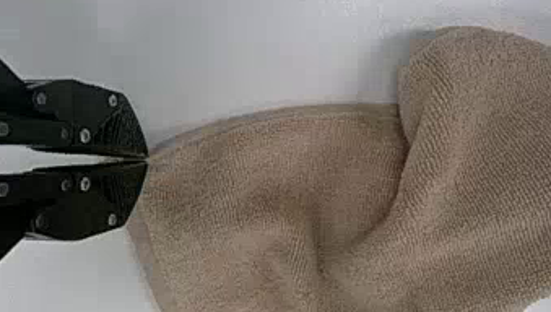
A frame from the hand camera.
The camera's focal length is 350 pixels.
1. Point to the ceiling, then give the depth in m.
I can't tell, because I don't see any ceiling.
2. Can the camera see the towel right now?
Yes.
